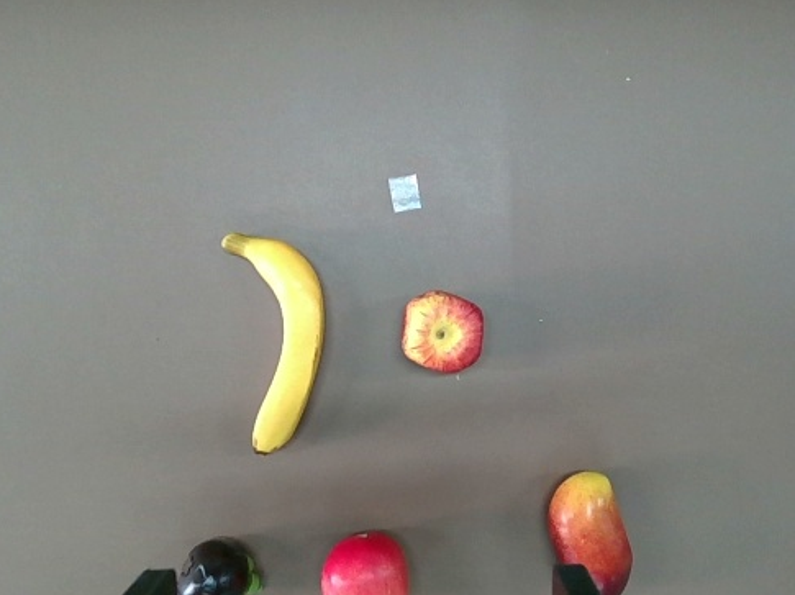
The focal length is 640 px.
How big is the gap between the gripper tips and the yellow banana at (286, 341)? My estimate: 383 millimetres.
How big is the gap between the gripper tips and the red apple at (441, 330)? My estimate: 353 millimetres.
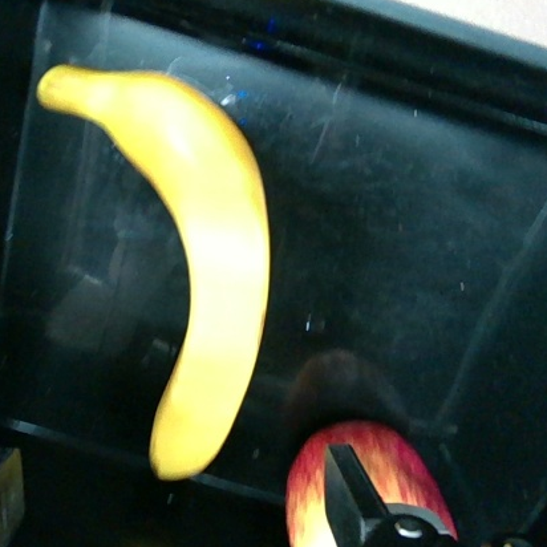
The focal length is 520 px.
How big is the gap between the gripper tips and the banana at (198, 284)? My estimate: 64 millimetres.
